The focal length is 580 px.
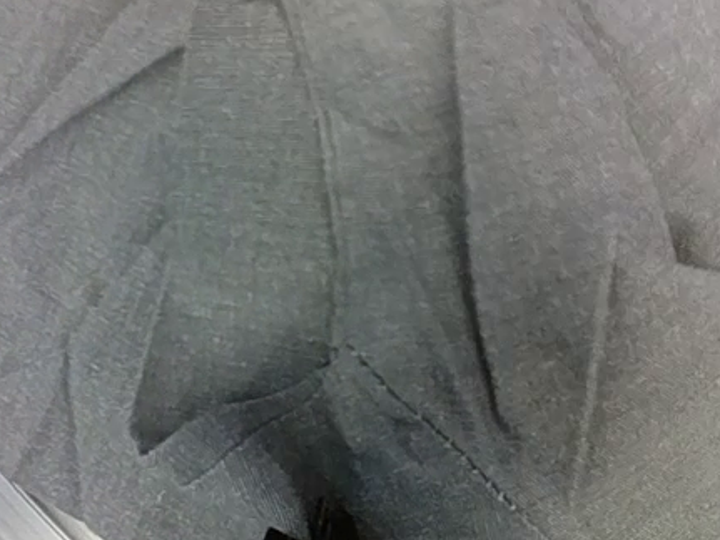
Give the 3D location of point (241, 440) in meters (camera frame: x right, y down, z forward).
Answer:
(-0.022, 0.033, 0.107)

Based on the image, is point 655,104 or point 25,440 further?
point 25,440

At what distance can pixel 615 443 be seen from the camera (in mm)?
96

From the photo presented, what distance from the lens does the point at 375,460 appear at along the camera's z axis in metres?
0.102

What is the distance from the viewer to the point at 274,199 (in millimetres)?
104

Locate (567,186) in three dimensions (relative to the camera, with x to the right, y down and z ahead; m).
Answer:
(0.037, -0.014, 0.097)

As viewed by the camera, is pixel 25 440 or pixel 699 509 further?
pixel 25 440

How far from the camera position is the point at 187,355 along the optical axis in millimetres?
107

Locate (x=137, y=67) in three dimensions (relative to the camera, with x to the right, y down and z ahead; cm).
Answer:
(-4.5, -4.2, 10.7)

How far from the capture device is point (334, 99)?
0.103m

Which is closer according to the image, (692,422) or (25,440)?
(692,422)

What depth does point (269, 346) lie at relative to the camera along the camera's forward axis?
105 mm

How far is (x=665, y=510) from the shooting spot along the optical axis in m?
0.094

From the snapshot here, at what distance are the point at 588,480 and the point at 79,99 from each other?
0.128 meters

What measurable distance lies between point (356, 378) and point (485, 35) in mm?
67

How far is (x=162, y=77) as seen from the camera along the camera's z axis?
0.106m

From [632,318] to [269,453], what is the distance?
0.235ft

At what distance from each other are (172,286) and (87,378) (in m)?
0.030

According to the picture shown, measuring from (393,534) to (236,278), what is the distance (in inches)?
2.24

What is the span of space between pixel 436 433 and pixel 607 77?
2.81 inches

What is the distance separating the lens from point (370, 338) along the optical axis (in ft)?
0.339
